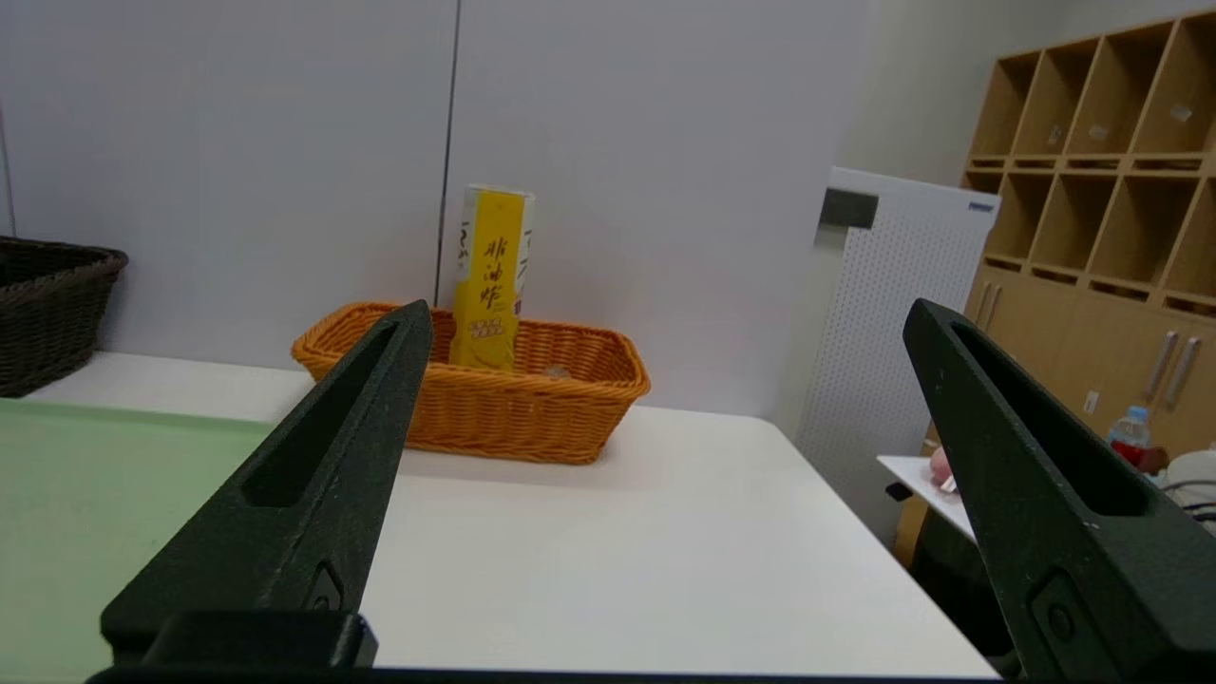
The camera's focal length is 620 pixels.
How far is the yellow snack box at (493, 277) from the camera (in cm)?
52.6
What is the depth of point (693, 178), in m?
0.648
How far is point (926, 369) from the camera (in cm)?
10.9
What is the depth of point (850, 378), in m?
1.516
